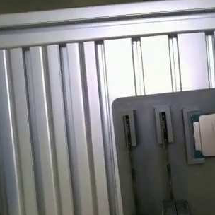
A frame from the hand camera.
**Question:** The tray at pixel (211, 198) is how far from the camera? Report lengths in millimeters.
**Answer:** 276 mm

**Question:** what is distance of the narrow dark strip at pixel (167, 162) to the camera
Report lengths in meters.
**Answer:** 0.28 m

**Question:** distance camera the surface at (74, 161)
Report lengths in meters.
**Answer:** 0.31 m

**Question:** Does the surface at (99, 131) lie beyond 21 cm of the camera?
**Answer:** yes

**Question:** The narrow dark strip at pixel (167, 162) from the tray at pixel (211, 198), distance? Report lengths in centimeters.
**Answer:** 6 cm

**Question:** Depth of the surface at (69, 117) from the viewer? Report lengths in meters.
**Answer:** 0.32 m

